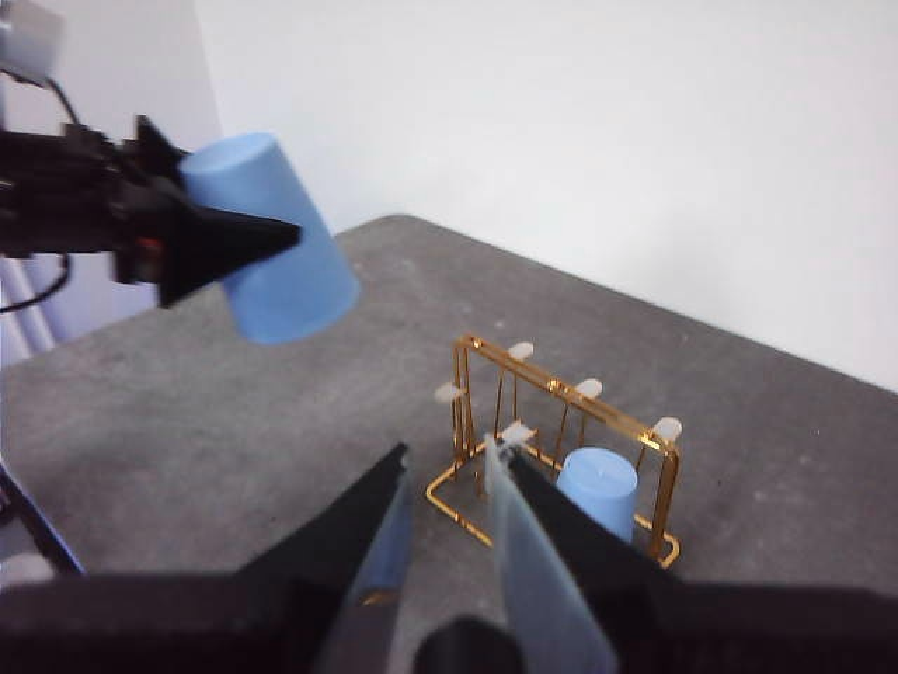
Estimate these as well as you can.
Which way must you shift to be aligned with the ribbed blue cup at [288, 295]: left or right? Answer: Left
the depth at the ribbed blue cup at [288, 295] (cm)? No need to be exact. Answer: 40 cm
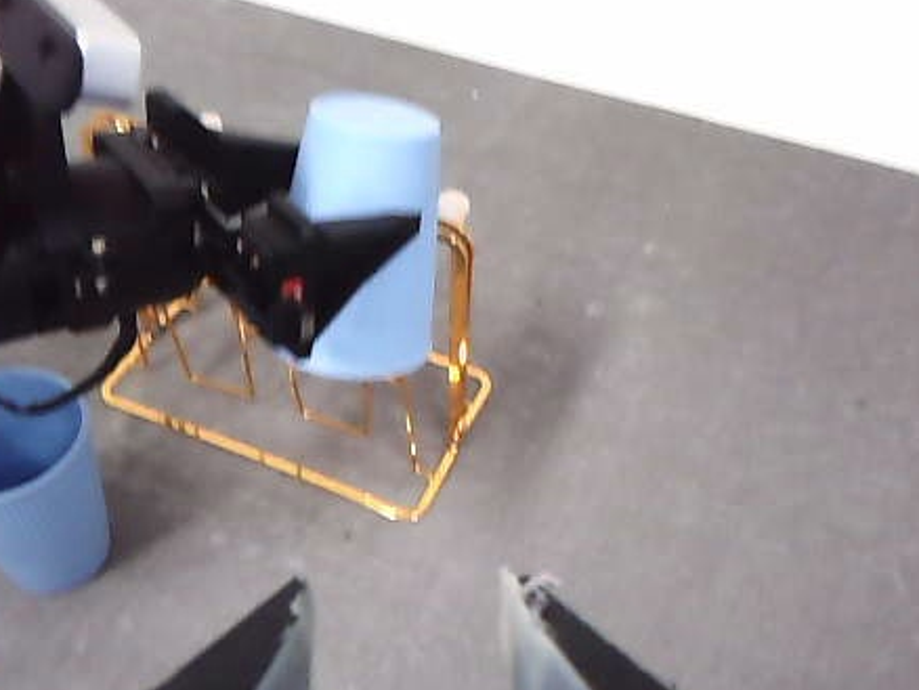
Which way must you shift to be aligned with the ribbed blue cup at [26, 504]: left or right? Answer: Left
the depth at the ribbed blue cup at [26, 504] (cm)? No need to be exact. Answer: 44 cm
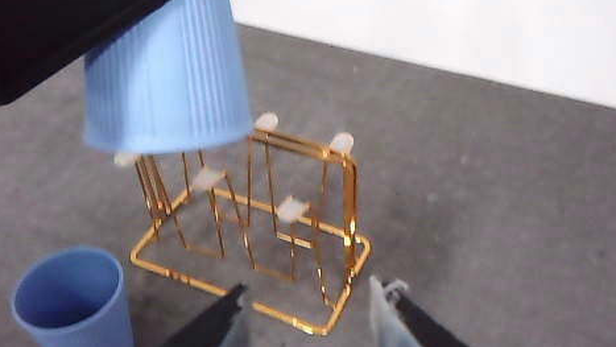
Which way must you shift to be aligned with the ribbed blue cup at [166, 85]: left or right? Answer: Left
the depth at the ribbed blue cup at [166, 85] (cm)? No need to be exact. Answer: 28 cm
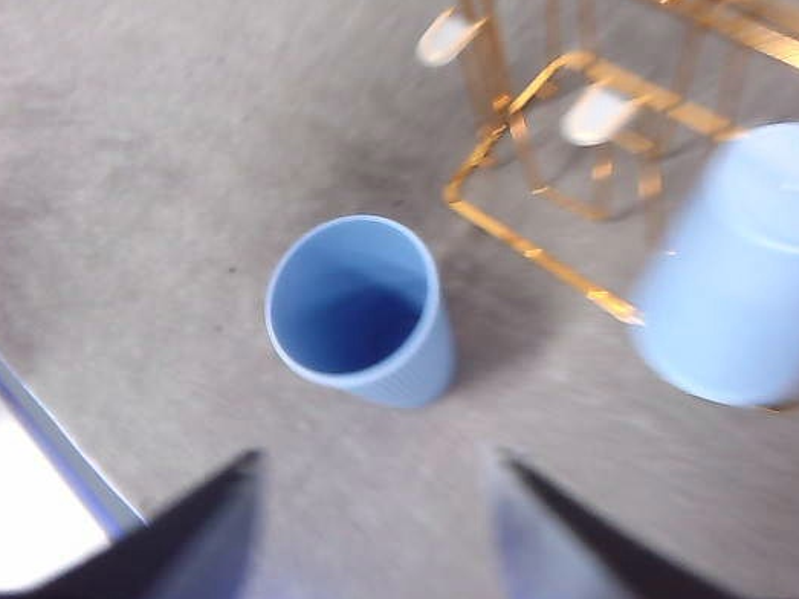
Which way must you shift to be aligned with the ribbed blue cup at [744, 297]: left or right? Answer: Right
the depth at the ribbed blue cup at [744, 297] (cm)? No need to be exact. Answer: 25 cm
